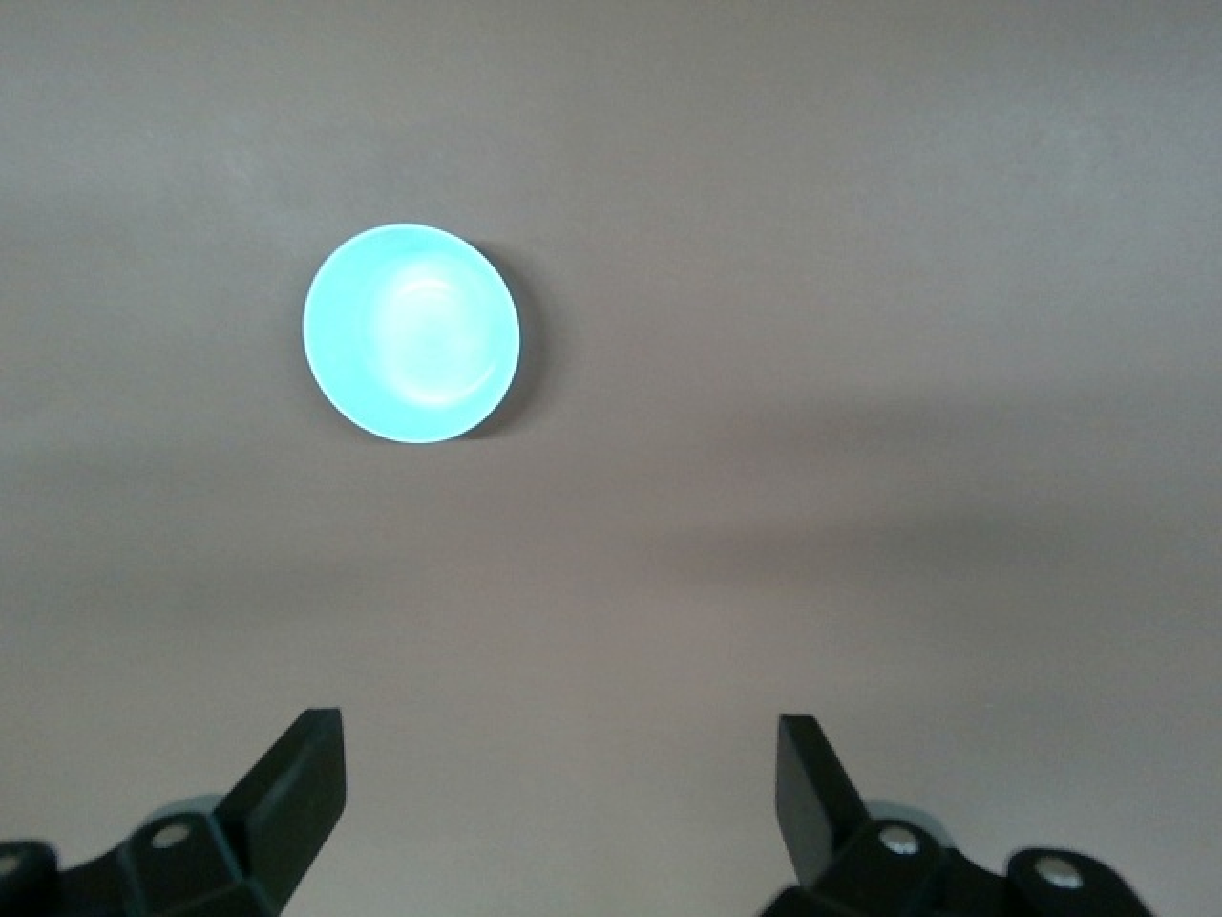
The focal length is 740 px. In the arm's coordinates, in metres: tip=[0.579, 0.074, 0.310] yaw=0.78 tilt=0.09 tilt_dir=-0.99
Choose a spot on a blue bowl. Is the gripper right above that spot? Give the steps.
Blue bowl: at (409, 329)
Going straight down, the gripper lands at: (602, 459)
Error right in the image ≈ -0.113 m
Error up in the image ≈ 0.081 m
Image right, in the arm's axes = (cos(yaw), sin(yaw)) = (cos(0.78), sin(0.78)) = (0.711, 0.703)
Image up, in the arm's axes = (-sin(yaw), cos(yaw)) = (-0.703, 0.711)
Move = error right × image right + error up × image up = -0.113 × (0.711, 0.703) + 0.081 × (-0.703, 0.711) = (-0.137, -0.022) m
Target = tip + move = (0.579, 0.074) + (-0.137, -0.022) = (0.442, 0.052) m
Distance to move = √((-0.137)² + (-0.022)²) = 0.139 m
Lined up (within 0.02 m)? 0.139 ≥ 0.02, so no
